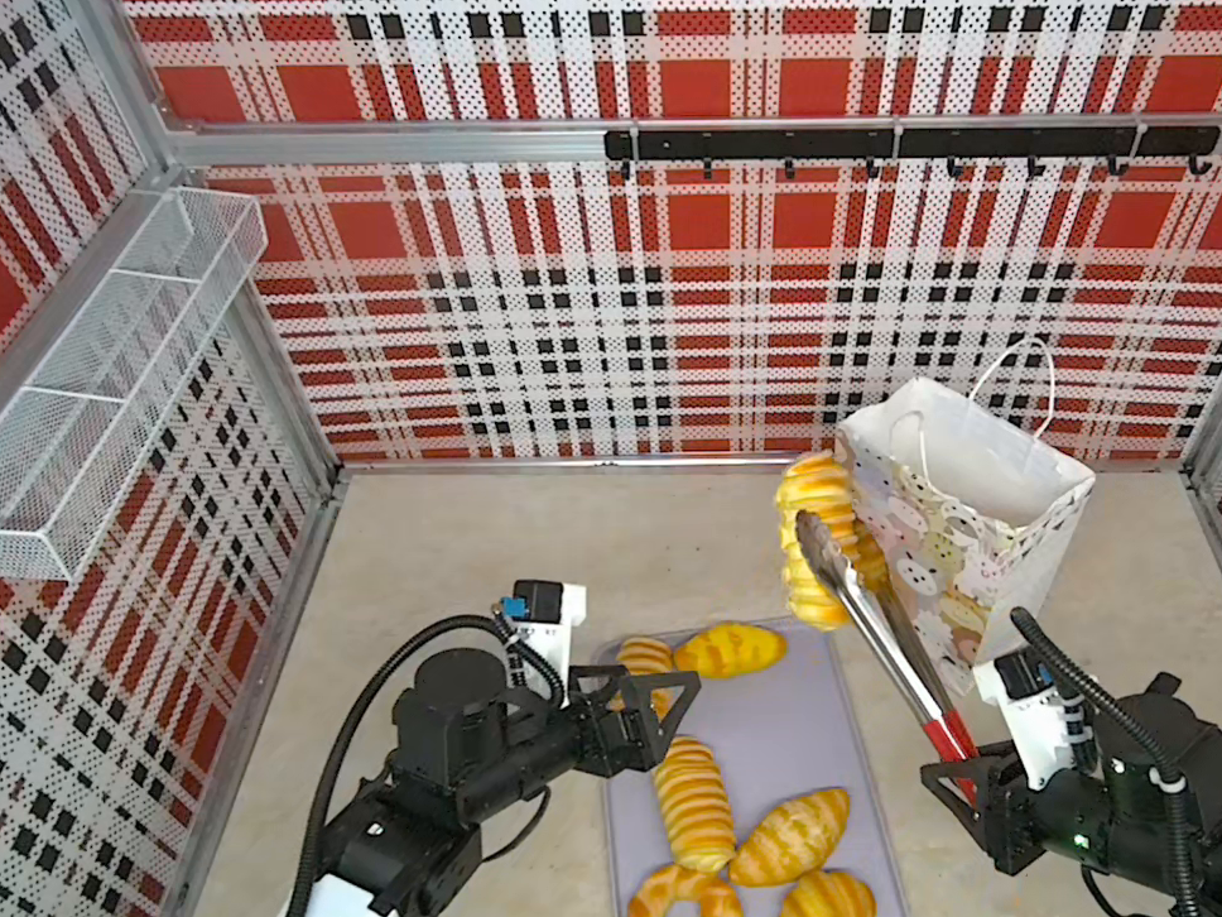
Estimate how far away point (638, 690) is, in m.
0.647
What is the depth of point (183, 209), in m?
0.903
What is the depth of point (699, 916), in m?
0.848
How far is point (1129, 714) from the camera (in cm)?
55.3
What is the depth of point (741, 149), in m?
0.908
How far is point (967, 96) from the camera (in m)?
0.901
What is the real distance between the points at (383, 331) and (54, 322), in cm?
39.0
